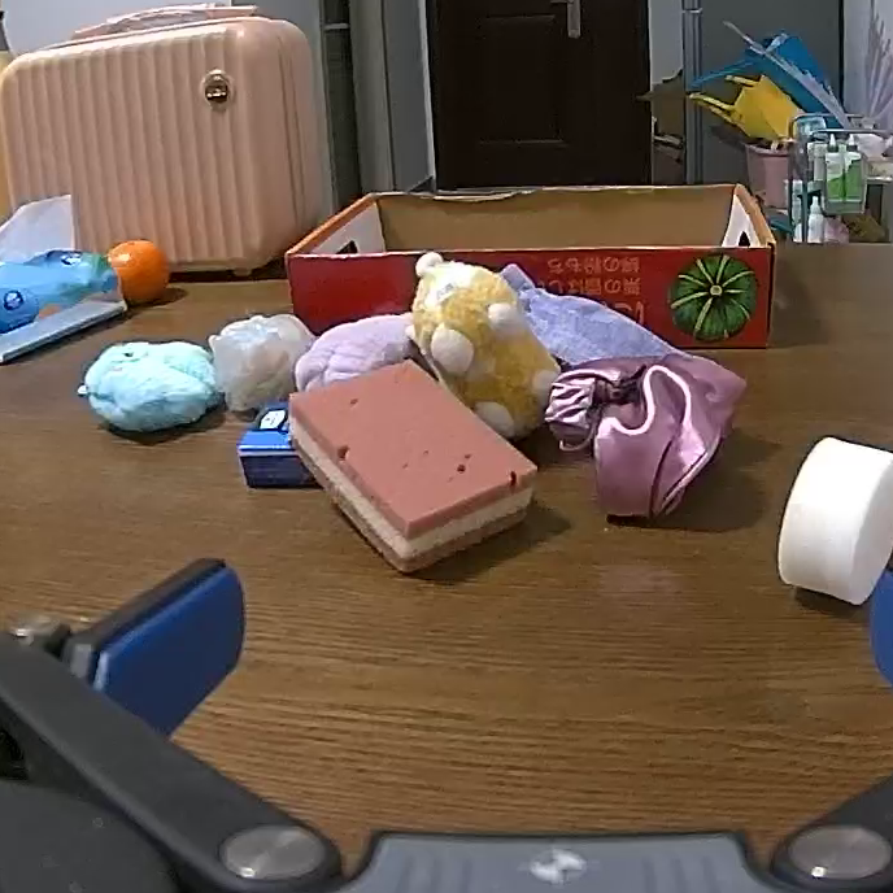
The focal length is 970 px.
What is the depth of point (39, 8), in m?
2.949
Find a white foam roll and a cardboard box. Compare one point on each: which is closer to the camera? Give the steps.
White foam roll: pixel (843, 515), depth ≈ 33.9 cm
Cardboard box: pixel (684, 257), depth ≈ 62.1 cm
Comparison: 33.9 < 62.1
Answer: white foam roll
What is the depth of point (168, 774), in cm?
6.3
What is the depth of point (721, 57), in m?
3.223
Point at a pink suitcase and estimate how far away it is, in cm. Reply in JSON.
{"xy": [179, 122], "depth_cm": 81.7}
